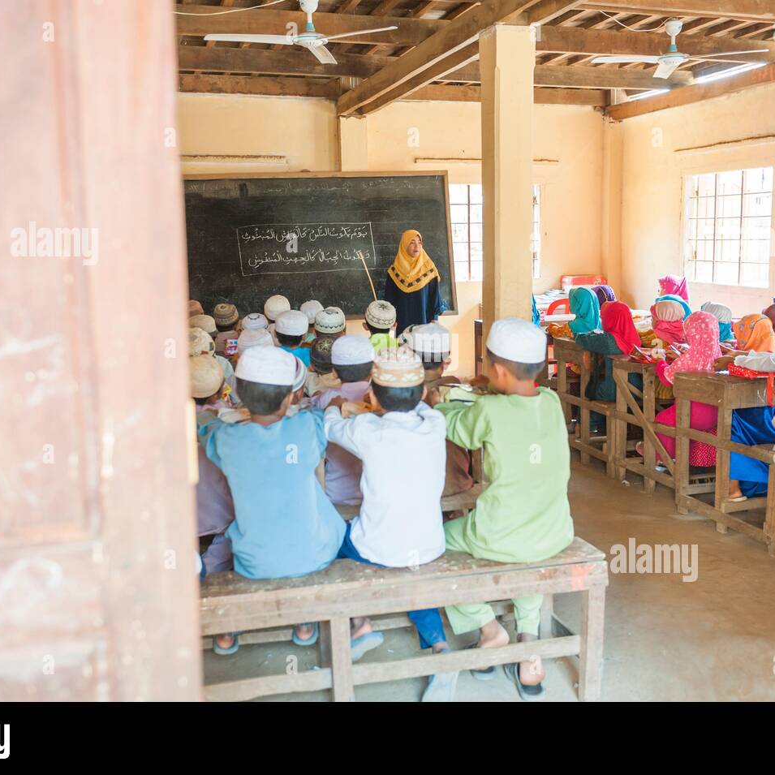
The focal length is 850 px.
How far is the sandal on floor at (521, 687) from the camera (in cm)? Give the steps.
Edge pixels: (502, 667), (541, 698)
Real size ~ 15.3 cm
Size in the image = sqrt((541 - 502)**2 + (698 - 667)**2) = 50 px
Distance = focal length * real size / size in the image = 850 * 15.3 / 50 = 260.1 cm
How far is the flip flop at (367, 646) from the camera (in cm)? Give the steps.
Edge pixels: (350, 655), (382, 634)
Real size ~ 12.9 cm
Size in the image = sqrt((382 - 350)**2 + (655 - 634)**2) = 38 px
Distance = focal length * real size / size in the image = 850 * 12.9 / 38 = 288.6 cm
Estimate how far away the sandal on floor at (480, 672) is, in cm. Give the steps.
Edge pixels: (465, 646), (490, 678)
Real size ~ 13.2 cm
Size in the image = sqrt((490 - 465)**2 + (678 - 646)**2) = 41 px
Distance = focal length * real size / size in the image = 850 * 13.2 / 41 = 273.7 cm
